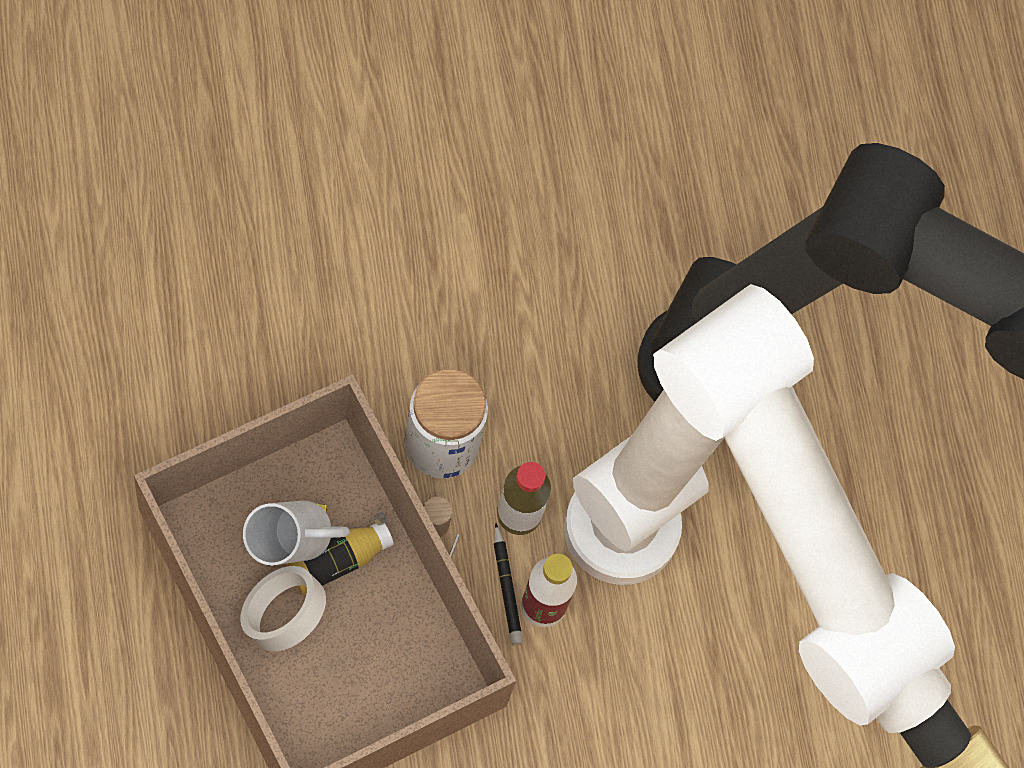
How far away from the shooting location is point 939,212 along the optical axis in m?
2.581

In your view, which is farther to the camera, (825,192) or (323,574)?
(825,192)

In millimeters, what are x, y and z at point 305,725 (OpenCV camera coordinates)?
(-223, 368, 2930)

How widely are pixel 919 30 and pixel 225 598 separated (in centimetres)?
109.0

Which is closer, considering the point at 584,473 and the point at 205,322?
the point at 584,473

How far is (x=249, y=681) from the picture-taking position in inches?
115.79

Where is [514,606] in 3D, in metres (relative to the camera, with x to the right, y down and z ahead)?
(0.003, 0.244, 2.986)

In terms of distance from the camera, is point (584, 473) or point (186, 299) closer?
point (584, 473)

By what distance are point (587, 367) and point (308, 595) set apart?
1.464ft

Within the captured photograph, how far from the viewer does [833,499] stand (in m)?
2.460

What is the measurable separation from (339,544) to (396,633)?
0.383 feet

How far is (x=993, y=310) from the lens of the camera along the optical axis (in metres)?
2.585

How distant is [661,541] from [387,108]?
0.616 meters

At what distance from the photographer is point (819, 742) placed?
2.977 m

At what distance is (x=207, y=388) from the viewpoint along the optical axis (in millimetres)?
3053

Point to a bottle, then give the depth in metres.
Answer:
(346, 554), 2.956 metres

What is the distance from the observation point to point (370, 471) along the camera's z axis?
3.034 m

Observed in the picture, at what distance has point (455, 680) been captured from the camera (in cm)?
296.2
